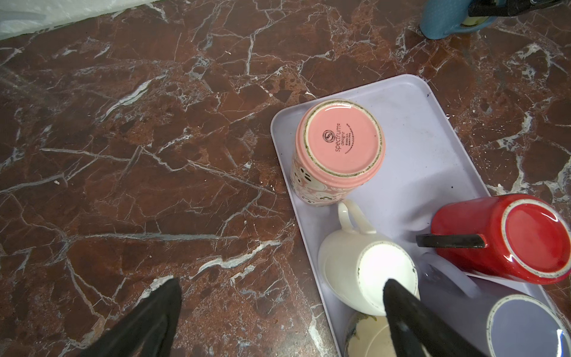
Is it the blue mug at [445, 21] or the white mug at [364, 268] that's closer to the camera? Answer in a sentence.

Between the blue mug at [445, 21] and the white mug at [364, 268], the one more in the foreground is the white mug.

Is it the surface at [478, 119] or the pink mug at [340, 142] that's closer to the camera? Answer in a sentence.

Between the surface at [478, 119] and the pink mug at [340, 142], the one more in the foreground is the pink mug at [340, 142].

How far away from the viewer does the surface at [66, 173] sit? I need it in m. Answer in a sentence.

The distance from the camera to the surface at [66, 173] is 0.299 meters.

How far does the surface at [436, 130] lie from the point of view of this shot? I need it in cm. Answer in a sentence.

From where the picture was taken, the surface at [436, 130] is about 31.9 centimeters away.

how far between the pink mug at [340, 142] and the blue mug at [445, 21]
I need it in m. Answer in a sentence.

The pink mug at [340, 142] and the blue mug at [445, 21] are 0.333 meters apart.

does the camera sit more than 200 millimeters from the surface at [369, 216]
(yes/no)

yes

